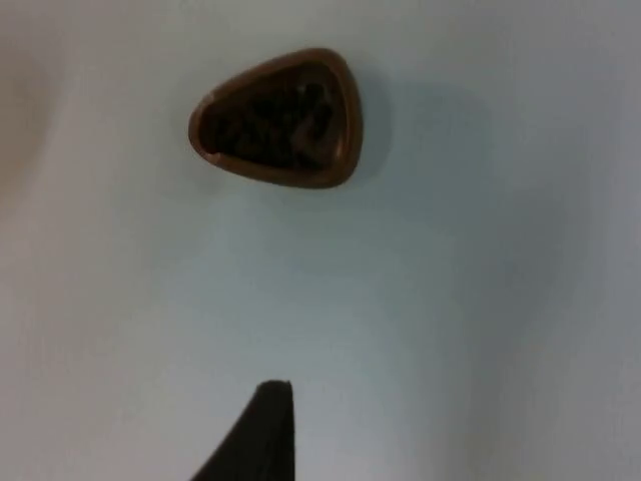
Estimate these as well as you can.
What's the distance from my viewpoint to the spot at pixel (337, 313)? Roughly 34.3 cm.
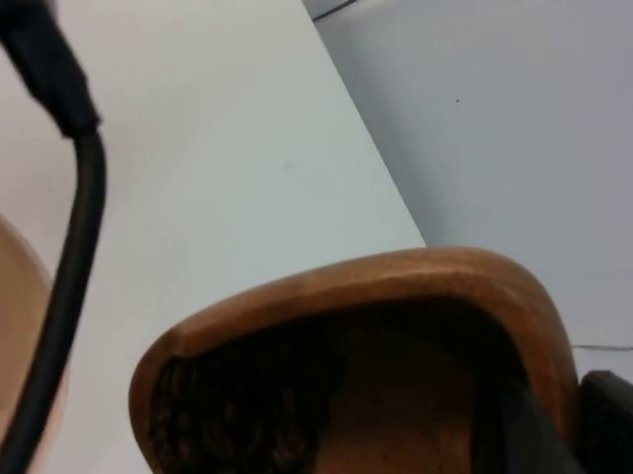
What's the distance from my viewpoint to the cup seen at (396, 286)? Roughly 11.2 cm.
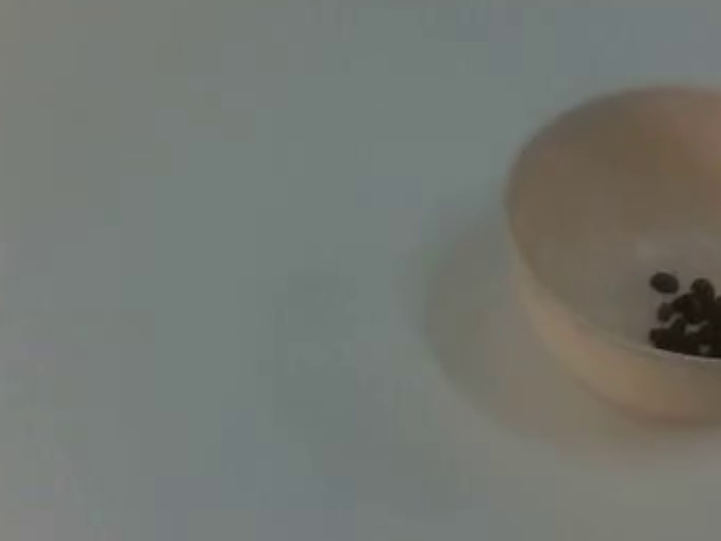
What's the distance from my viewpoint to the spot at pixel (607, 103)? Roughly 50.8 cm.
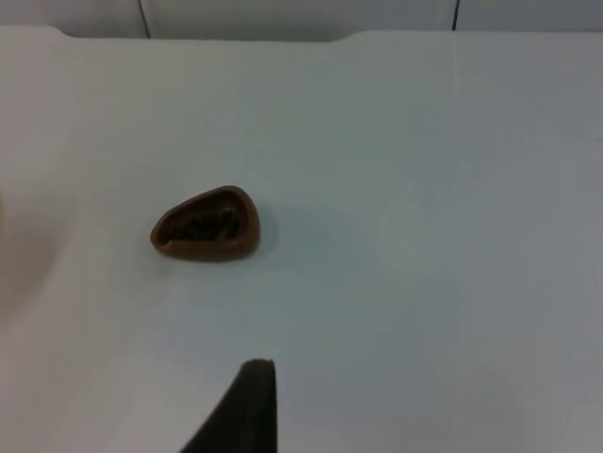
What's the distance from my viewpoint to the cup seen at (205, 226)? Roughly 51.6 cm.
